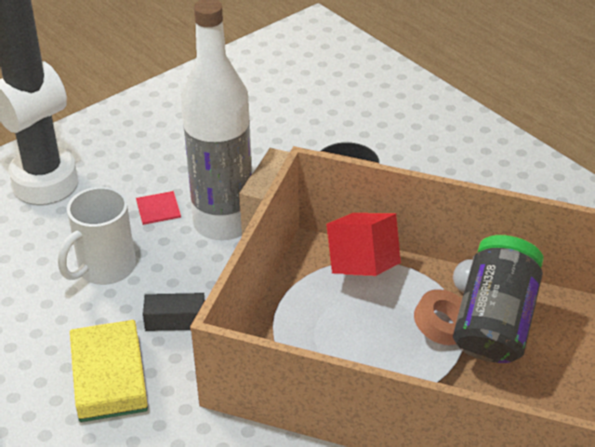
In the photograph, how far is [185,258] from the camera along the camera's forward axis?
138.0 cm

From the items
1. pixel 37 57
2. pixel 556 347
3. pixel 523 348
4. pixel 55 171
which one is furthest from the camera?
pixel 55 171

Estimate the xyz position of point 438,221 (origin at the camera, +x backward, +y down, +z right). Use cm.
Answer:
(-133.1, -0.3, 16.1)

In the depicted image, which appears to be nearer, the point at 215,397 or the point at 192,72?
the point at 215,397

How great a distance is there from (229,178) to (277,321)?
0.181 metres

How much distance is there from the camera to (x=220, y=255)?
4.537ft

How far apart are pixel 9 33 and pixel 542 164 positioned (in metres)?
0.681

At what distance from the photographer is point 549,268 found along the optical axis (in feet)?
4.332

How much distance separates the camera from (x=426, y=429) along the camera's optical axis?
3.652 ft

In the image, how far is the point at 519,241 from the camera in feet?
3.969

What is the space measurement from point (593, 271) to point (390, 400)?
33.3 centimetres

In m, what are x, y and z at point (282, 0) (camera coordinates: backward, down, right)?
(-3.614, -0.690, -0.048)

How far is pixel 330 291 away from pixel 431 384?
10.51 inches

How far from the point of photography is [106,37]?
3470mm

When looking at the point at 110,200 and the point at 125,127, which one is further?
the point at 125,127

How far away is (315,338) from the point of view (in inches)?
50.12

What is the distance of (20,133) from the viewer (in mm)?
1403
